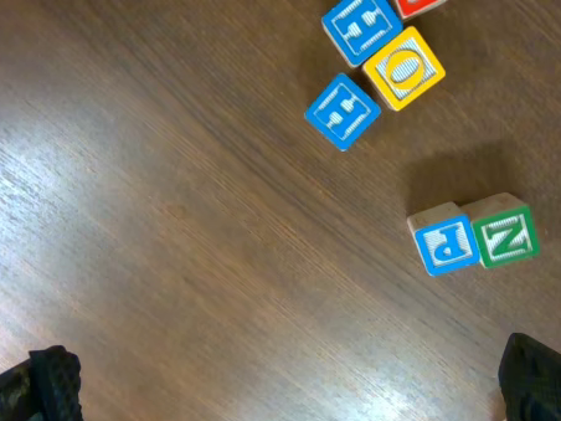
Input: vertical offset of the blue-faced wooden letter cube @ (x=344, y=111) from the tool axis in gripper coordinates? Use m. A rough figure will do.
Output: Up: 0.03 m
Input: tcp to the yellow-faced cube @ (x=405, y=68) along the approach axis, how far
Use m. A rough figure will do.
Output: Approx. 0.15 m
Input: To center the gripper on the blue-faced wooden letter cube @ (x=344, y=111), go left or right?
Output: Right
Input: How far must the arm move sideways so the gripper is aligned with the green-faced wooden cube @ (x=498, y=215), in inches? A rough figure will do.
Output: Right: 5 in
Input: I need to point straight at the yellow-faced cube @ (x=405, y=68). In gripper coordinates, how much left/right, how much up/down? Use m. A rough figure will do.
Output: Right: 0.07 m, then up: 0.05 m
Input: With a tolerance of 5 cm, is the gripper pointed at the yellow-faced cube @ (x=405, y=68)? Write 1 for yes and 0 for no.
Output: 0
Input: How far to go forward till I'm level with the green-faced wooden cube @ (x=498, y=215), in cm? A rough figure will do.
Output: Approx. 13 cm
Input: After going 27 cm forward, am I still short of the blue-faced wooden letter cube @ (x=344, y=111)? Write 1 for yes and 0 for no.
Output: 0
